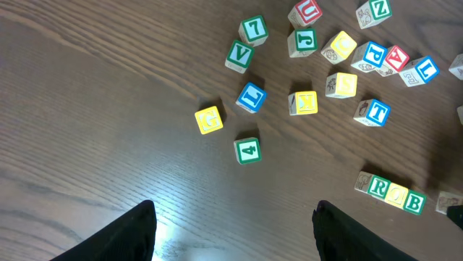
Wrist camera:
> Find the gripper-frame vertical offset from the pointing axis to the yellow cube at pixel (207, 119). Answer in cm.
In the end effector's frame, the vertical correction needed to align with the yellow cube at pixel (207, 119) is 4.9 cm down.
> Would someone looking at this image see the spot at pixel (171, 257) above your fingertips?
No.
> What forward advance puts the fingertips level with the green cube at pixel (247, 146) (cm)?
Moving straight along its axis, the tool tip reaches the level of the green cube at pixel (247, 146) after 20.2 cm.
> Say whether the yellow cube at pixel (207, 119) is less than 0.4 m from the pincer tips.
Yes
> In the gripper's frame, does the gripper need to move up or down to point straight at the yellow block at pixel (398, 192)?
To aim directly at the yellow block at pixel (398, 192), the end effector must shift, in its own frame, down.
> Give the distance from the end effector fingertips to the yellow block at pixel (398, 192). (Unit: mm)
The distance separating the yellow block at pixel (398, 192) from the fingertips is 343 mm.
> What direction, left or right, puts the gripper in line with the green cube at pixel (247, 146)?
Relative to the end effector, the green cube at pixel (247, 146) falls on the right.
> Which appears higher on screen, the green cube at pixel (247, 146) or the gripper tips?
The green cube at pixel (247, 146) is higher in the photo.
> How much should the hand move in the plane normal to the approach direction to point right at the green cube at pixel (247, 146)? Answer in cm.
Aligning the claw with the green cube at pixel (247, 146) in the gripper's own frame takes 1.9 cm right and 8.4 cm down.
